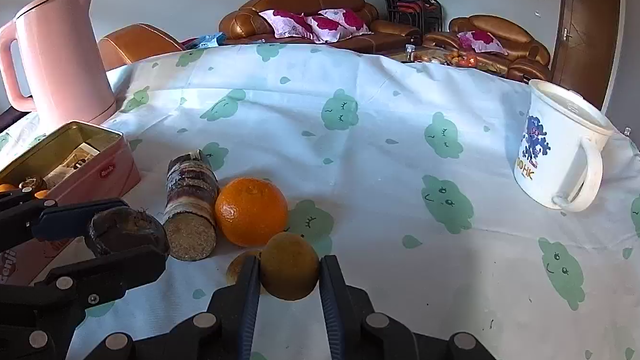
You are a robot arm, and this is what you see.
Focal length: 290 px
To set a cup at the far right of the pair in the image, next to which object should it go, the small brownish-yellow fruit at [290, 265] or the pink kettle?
the small brownish-yellow fruit
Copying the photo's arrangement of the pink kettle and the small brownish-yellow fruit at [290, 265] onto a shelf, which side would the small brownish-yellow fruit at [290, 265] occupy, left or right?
right
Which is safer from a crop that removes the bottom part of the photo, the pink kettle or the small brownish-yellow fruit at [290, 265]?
the pink kettle
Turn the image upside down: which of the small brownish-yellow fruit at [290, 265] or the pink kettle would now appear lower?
the pink kettle
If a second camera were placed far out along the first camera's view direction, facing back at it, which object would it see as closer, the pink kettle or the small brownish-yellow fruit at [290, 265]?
the pink kettle
